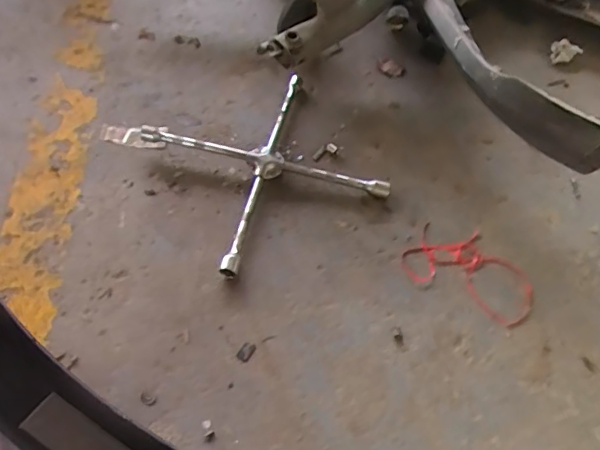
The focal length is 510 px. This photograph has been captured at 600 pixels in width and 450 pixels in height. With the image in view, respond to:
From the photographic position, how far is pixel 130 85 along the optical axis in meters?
0.989

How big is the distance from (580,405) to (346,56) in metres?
0.752

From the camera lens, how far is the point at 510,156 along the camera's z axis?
0.958m

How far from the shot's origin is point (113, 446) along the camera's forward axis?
0.943 feet

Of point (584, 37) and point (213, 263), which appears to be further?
point (584, 37)

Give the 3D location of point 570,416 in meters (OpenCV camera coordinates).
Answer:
(0.389, 0.276, 0.726)

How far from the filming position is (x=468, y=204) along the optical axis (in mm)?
908

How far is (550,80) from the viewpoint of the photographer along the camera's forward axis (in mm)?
1099

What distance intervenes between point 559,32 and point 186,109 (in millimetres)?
872

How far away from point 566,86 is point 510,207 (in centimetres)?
36.3

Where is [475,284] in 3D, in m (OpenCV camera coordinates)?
(0.286, 0.097, 0.824)

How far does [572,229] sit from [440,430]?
436mm

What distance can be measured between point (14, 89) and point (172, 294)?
508 mm

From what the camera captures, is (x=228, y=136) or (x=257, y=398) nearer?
(x=257, y=398)

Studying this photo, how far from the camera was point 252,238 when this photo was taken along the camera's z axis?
2.691 feet

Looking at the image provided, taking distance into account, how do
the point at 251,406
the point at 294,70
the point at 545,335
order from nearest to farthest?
the point at 251,406, the point at 545,335, the point at 294,70

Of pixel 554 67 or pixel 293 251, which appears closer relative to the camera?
pixel 293 251

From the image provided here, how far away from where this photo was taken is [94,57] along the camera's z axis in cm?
99.6

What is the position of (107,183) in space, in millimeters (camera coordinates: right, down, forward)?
(-333, -72, 878)

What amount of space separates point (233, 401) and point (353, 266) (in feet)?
0.919

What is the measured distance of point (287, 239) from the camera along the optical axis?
0.836m

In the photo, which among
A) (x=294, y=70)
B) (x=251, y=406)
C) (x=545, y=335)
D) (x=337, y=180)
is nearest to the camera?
(x=251, y=406)

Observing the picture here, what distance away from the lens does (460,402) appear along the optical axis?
0.727m
